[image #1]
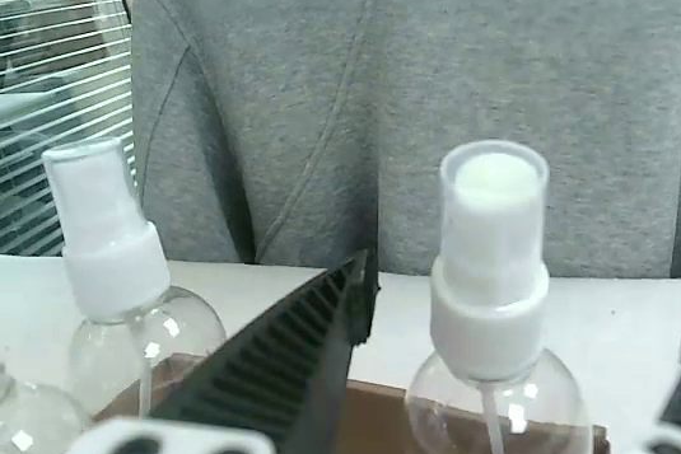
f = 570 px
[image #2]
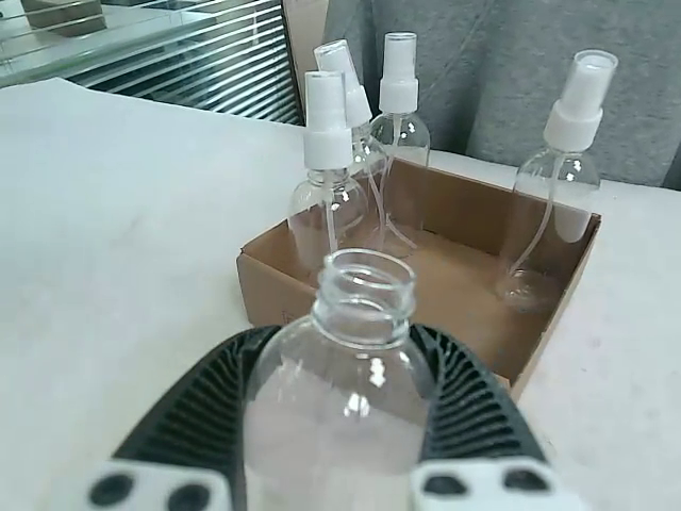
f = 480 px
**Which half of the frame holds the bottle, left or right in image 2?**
right

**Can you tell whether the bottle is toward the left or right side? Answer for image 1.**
right

